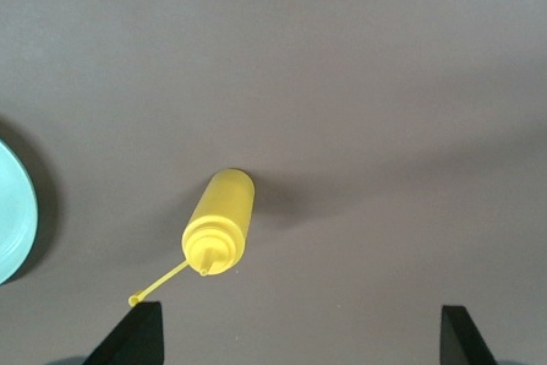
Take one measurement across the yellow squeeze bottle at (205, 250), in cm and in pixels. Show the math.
Physical size ≈ 4.5 cm
Opposite edges: (183, 235), (229, 267)
Size in pixels = sqrt((229 - 183)^2 + (267 - 235)^2) = 56 px
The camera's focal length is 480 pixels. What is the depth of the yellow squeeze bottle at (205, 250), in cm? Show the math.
Depth = focal length * physical size / size in pixels = 480 * 4.5 / 56 = 38.6 cm
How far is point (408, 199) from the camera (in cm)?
51.3
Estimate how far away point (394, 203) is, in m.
0.513
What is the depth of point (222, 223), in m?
0.364
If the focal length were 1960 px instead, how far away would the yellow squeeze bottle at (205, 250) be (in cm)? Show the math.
Depth = focal length * physical size / size in pixels = 1960 * 4.5 / 56 = 157.5 cm
